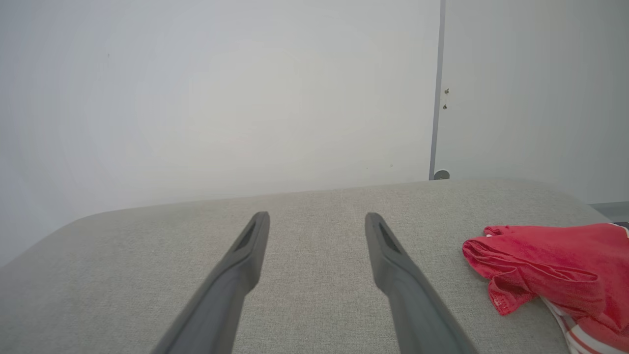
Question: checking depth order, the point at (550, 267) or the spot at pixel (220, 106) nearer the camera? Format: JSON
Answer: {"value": "point at (550, 267)"}

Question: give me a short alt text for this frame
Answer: Open gripper over a grey surface, red cloth at right

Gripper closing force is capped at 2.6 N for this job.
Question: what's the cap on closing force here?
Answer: The closing force is capped at 2.6 N.

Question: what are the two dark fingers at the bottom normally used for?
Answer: Gripping and picking things up

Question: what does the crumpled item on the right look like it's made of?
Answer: It looks like soft woven fabric.

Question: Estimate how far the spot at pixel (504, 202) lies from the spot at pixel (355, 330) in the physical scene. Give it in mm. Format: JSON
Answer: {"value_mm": 309}

